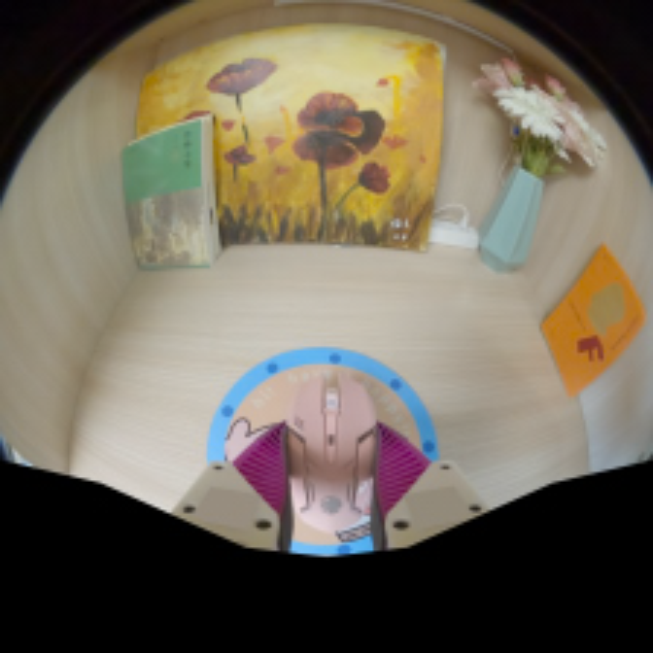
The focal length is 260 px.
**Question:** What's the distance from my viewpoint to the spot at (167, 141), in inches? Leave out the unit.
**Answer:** 9.0

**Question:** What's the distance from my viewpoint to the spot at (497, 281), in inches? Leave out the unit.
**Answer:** 14.5

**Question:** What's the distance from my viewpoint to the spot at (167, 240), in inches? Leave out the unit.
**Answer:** 13.1

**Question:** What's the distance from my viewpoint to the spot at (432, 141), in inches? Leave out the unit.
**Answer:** 10.5

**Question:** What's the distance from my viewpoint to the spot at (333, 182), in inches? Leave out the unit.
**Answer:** 12.7

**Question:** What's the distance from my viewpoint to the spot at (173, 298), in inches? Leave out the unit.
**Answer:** 12.7

